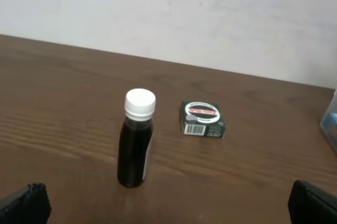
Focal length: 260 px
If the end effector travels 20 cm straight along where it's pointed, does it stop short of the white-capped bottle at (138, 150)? no
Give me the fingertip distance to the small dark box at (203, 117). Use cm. Around 29.8 cm to the small dark box at (203, 117).
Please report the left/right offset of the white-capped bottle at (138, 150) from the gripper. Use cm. 2.5 cm to the left or so.
